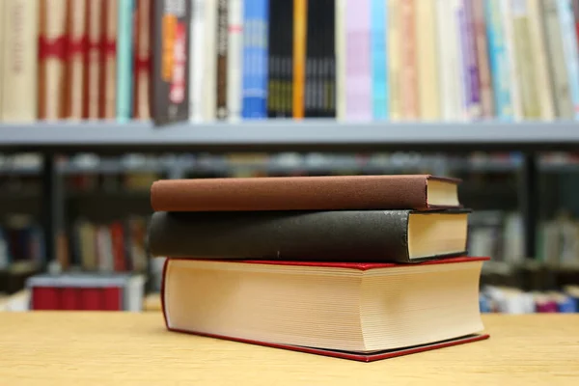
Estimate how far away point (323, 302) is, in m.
0.50
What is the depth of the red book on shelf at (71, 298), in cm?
101.5
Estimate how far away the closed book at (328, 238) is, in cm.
50.5
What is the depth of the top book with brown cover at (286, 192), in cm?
49.6
